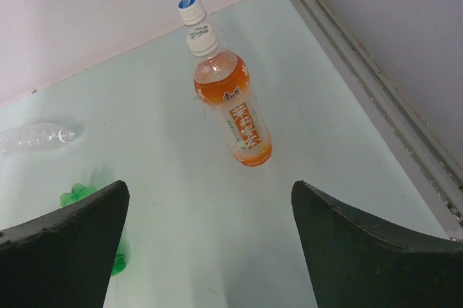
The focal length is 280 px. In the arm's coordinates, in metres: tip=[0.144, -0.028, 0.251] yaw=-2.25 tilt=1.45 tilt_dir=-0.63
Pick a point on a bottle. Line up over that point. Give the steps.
Bottle: pixel (224, 89)
Where the gripper would land: (276, 267)
Error right in the image ≈ -0.011 m
Error up in the image ≈ 0.153 m
Image right, in the arm's axes = (cos(yaw), sin(yaw)) = (cos(-2.25), sin(-2.25)) = (-0.628, -0.778)
Image up, in the arm's axes = (-sin(yaw), cos(yaw)) = (0.778, -0.628)
Move = error right × image right + error up × image up = -0.011 × (-0.628, -0.778) + 0.153 × (0.778, -0.628) = (0.126, -0.088) m
Goal = tip + move = (0.144, -0.028) + (0.126, -0.088) = (0.270, -0.116) m
Length of the move = √(0.126² + (-0.088)²) = 0.154 m
Already lined up (within 0.02 m)? 0.154 ≥ 0.02, so no
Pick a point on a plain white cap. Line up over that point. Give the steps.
Plain white cap: pixel (202, 42)
Where the gripper would land: (276, 267)
Error right in the image ≈ -0.017 m
Error up in the image ≈ 0.170 m
Image right, in the arm's axes = (cos(yaw), sin(yaw)) = (cos(-2.25), sin(-2.25)) = (-0.628, -0.778)
Image up, in the arm's axes = (-sin(yaw), cos(yaw)) = (0.778, -0.628)
Move = error right × image right + error up × image up = -0.017 × (-0.628, -0.778) + 0.170 × (0.778, -0.628) = (0.143, -0.094) m
Goal = tip + move = (0.144, -0.028) + (0.143, -0.094) = (0.287, -0.122) m
Length of the move = √(0.143² + (-0.094)²) = 0.171 m
Already lined up (within 0.02 m)? 0.171 ≥ 0.02, so no
